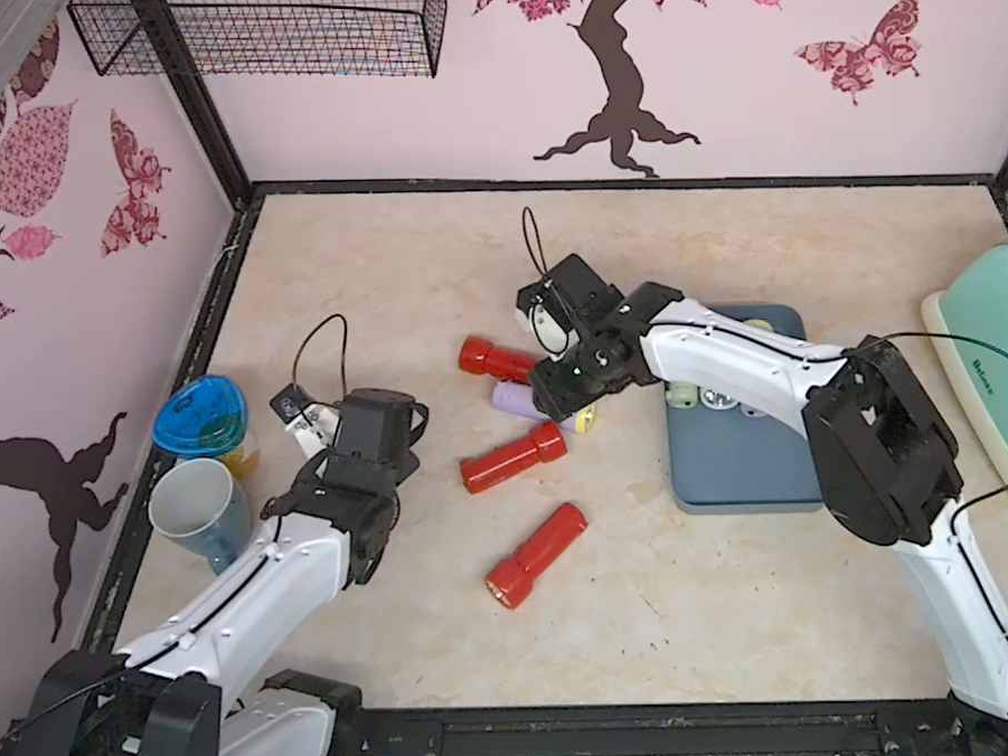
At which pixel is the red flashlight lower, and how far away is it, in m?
(508, 586), 0.822 m
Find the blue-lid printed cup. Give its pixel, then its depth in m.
(205, 415), 0.879 m
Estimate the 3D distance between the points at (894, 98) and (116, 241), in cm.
104.9
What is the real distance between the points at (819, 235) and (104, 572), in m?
0.997
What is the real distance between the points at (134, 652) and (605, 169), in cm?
92.3
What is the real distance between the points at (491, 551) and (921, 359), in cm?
58.7
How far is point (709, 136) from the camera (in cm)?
123.1
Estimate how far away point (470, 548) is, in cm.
88.7
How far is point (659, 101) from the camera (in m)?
1.192
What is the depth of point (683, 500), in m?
0.877
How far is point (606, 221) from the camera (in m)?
1.207
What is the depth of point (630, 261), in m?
1.138
